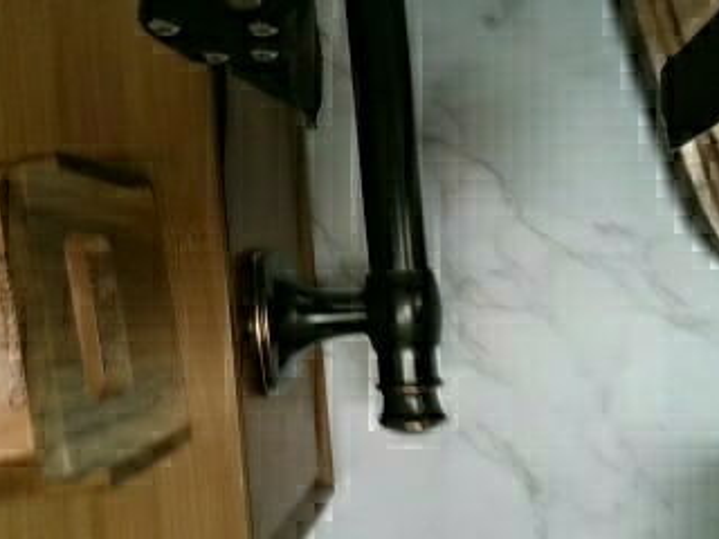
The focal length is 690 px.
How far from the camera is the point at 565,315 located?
0.314 m

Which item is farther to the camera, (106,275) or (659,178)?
(659,178)

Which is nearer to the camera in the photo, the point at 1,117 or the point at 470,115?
the point at 1,117

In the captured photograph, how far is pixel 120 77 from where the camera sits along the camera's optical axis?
20.8 centimetres

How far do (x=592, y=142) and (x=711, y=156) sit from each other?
0.048 metres

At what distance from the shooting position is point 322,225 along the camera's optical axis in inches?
12.91

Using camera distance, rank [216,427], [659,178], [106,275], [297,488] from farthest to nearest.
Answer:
[659,178]
[297,488]
[216,427]
[106,275]

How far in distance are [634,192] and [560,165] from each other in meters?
0.034

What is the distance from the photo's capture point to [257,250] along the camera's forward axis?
0.790ft

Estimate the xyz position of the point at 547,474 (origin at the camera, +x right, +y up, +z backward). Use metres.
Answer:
(0.085, -0.093, -0.316)

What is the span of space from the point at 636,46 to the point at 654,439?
0.566 ft

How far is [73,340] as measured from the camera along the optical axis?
0.512 feet

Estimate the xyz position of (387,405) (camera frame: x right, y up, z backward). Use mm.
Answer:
(10, -48, -245)

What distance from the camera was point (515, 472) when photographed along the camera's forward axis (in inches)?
12.51

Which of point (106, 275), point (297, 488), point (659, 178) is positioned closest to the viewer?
point (106, 275)

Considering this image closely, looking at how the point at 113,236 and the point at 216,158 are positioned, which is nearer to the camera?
the point at 113,236

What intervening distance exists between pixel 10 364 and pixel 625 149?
258 millimetres

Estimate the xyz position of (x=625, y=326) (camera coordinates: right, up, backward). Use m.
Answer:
(0.118, -0.025, -0.310)

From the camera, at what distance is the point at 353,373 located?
12.84 inches

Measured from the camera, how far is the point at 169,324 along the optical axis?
0.658ft

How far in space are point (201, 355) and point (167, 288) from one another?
0.073 feet

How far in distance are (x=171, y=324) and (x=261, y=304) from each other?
3.4 cm

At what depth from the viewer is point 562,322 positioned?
0.314 metres
